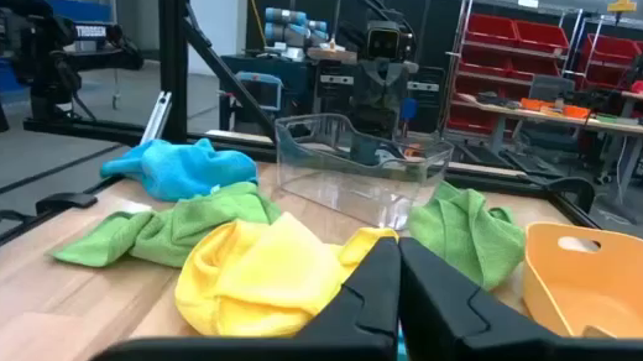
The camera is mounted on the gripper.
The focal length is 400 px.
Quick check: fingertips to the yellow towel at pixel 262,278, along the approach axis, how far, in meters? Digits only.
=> 0.196
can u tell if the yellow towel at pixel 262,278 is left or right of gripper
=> left
